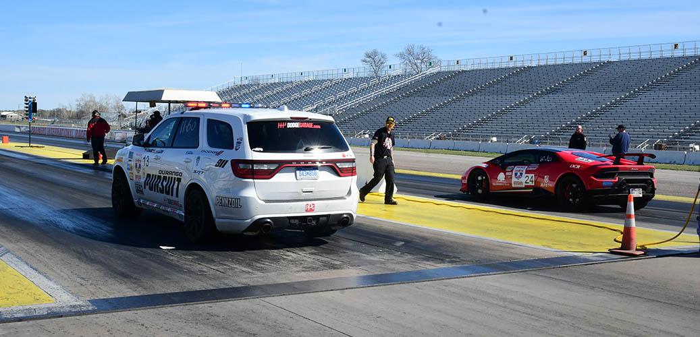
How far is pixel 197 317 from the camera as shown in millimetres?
5570

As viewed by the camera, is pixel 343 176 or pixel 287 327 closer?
pixel 287 327

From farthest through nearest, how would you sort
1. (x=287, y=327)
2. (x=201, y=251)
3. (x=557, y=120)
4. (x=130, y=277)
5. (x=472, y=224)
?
(x=557, y=120)
(x=472, y=224)
(x=201, y=251)
(x=130, y=277)
(x=287, y=327)

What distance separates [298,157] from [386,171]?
5.21 meters

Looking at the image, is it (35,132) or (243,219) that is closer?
(243,219)

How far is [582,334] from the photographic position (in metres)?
5.21

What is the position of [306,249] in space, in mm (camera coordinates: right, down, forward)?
(-580, 1066, 8820)

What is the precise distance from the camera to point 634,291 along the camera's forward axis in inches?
262

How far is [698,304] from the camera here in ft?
20.4

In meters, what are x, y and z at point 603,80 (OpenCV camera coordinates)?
(18.96, -6.60, 50.00)

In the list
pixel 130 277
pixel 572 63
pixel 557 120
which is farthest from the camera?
pixel 572 63

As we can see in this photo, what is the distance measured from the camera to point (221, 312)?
5738 millimetres

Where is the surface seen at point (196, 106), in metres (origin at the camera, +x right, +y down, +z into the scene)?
(-2.52, -1.03, 10.98)

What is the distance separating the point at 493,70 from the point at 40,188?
5239cm

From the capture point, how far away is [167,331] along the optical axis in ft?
17.0

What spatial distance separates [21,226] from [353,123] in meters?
47.9

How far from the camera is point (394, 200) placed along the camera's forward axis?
46.3ft

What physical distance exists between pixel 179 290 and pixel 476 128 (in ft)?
136

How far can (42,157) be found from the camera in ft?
88.6

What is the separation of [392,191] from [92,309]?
8719 millimetres

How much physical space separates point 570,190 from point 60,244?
9441 millimetres

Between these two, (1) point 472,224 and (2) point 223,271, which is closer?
(2) point 223,271

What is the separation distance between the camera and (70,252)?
27.1ft
